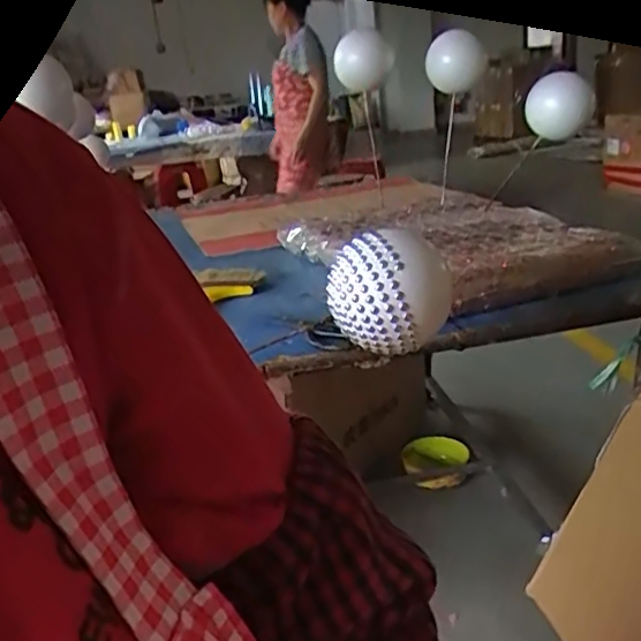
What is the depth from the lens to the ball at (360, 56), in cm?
124.7
